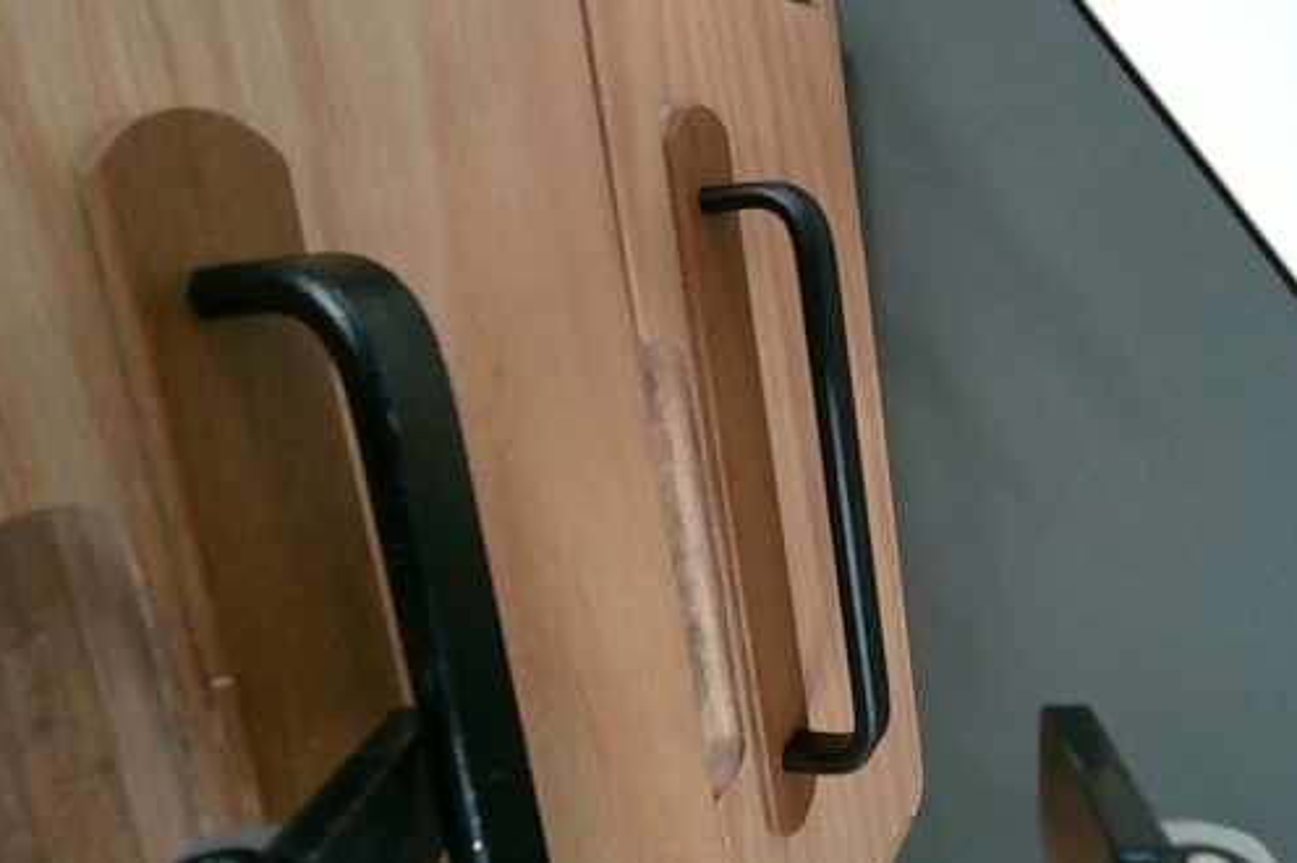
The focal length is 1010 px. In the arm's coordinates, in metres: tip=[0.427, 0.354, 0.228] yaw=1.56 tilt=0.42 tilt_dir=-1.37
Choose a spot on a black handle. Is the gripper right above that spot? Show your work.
Black handle: at (811, 754)
Where the gripper would land: (1040, 385)
Gap right in the image ≈ -0.039 m
Gap up in the image ≈ -0.084 m
Image right, in the arm's axes = (cos(yaw), sin(yaw)) = (cos(1.56), sin(1.56)) = (0.011, 1.000)
Image up, in the arm's axes = (-sin(yaw), cos(yaw)) = (-1.000, 0.011)
Move = gap right × image right + gap up × image up = -0.039 × (0.011, 1.000) + (-0.084) × (-1.000, 0.011) = (0.084, -0.040) m
Target = tip + move = (0.427, 0.354) + (0.084, -0.040) = (0.511, 0.314) m
Distance to move = √(0.084² + (-0.040)²) = 0.093 m
Lined up (within 0.02 m)? 0.093 ≥ 0.02, so no
